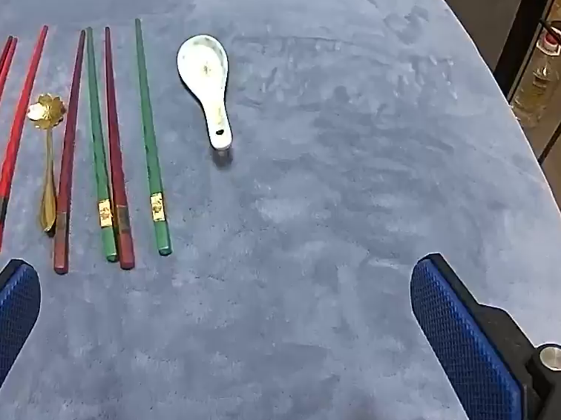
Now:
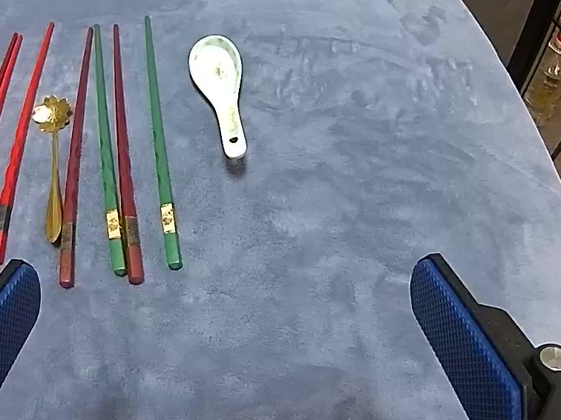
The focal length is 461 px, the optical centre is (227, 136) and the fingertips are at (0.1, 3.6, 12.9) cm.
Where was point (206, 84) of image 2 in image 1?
[194, 82]
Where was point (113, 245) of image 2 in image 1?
[105, 233]
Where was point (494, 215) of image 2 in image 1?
[474, 201]
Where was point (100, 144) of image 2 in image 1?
[92, 139]
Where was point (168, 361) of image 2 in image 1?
[159, 341]
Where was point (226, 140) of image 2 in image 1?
[213, 133]
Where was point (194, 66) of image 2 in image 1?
[182, 65]
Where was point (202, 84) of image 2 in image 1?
[190, 81]
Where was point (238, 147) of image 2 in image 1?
[223, 139]
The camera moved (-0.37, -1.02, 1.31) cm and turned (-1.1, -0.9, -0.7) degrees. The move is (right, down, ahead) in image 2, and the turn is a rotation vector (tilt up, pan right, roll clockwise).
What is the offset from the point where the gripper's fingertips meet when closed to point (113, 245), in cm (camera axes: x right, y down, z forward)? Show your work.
Match in image 1: (105, 233)
Lens distortion: small
With the camera's turn undone = (105, 233) rotated by (1.1, 0.9, 0.7) degrees = (112, 222)
Parallax in y = 222 − 245 = -23 px
Pixels from centre = 222 − 136 = 86 px
Depth = (focal length × move down − pixels from centre × move ahead) ÷ parallax = (461 × (-1.02) − 86 × 1.31) ÷ (-23) = (-470.22 − 112.66) ÷ (-23) = -582.88 ÷ (-23) = 25.3 cm
Right of the camera ≈ -6.5 cm
Down from the camera ≈ 6.2 cm
Offset = (right, down, depth) − fingertips = (-6.5, 6.2, 25.3) − (0.1, 3.6, 12.9) = (-6.6, 2.6, 12.4) cm
Would the fingertips close on that exact spot? no
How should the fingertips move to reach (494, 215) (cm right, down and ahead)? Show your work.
Match in image 1: (474, 201)
Lens distortion: too large to triangulate
Estimated depth ≈ 25.4 cm
Right of the camera ≈ 17.0 cm
Down from the camera ≈ 5.0 cm
Offset = (right, down, depth) − fingertips = (17.0, 5.0, 25.4) − (0.1, 3.6, 12.9) = (16.9, 1.4, 12.5) cm
Would the fingertips close on that exact spot? no
